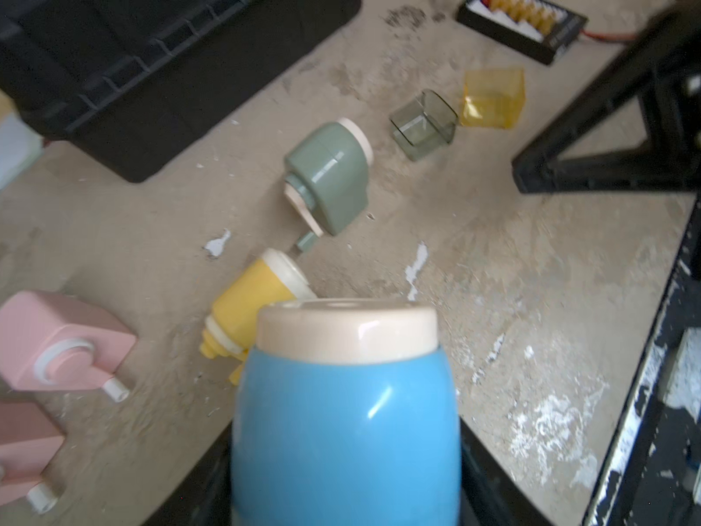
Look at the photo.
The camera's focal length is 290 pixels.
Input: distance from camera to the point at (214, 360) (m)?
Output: approximately 0.28 m
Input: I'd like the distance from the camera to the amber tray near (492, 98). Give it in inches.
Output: approximately 12 in
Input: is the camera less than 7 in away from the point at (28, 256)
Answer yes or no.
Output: no
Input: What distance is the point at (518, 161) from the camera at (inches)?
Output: approximately 6 in
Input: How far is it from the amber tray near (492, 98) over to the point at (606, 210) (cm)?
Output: approximately 15 cm
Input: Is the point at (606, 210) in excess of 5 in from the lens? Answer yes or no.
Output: yes
